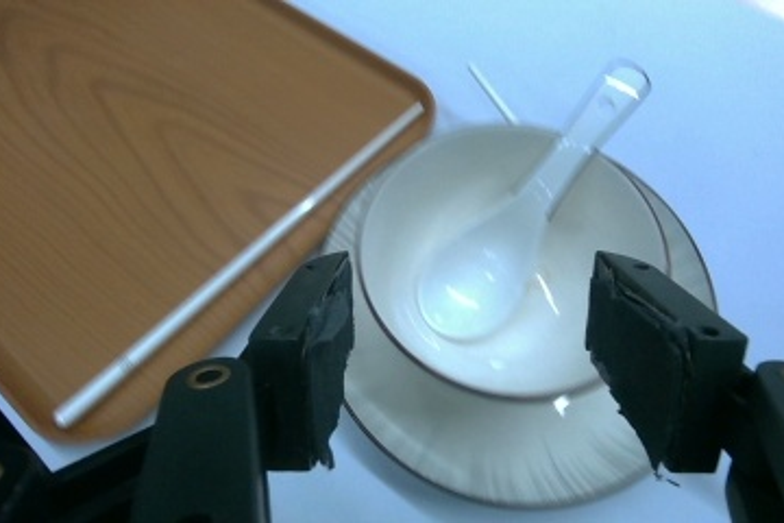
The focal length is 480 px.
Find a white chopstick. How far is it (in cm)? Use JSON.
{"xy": [105, 382], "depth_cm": 22.0}
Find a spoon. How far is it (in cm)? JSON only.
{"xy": [473, 277], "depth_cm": 21.3}
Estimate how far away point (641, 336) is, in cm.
8.1
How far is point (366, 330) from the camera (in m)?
0.213
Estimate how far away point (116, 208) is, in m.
0.262
